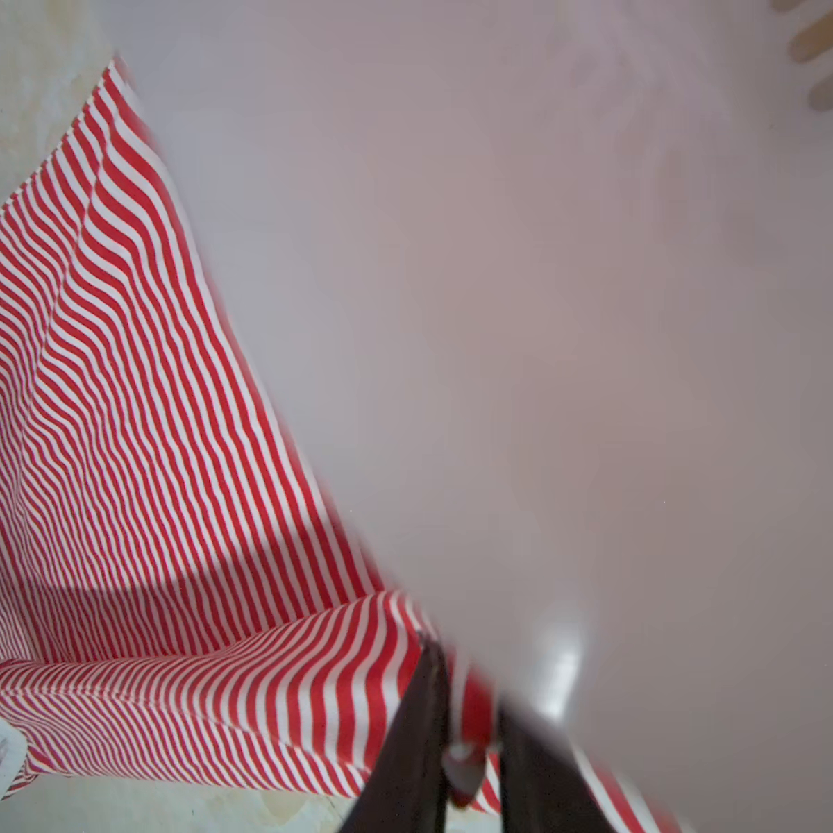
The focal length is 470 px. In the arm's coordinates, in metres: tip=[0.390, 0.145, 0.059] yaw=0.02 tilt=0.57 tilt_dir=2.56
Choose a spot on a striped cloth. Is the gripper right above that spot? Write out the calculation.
Striped cloth: pixel (204, 640)
Spot straight below the gripper: (556, 562)
Gap right in the image ≈ -0.170 m
Gap up in the image ≈ -0.076 m
Image right, in the arm's axes = (cos(yaw), sin(yaw)) = (cos(0.02), sin(0.02)) = (1.000, 0.020)
Image up, in the arm's axes = (-sin(yaw), cos(yaw)) = (-0.020, 1.000)
Move = gap right * image right + gap up * image up = -0.170 * (1.000, 0.020) + (-0.076) * (-0.020, 1.000) = (-0.168, -0.079) m
Goal = tip + move = (0.390, 0.145) + (-0.168, -0.079) = (0.222, 0.066) m
Distance to move = sqrt((-0.168)^2 + (-0.079)^2) = 0.186 m
Lined up (within 0.02 m)? 0.186 >= 0.02, so no
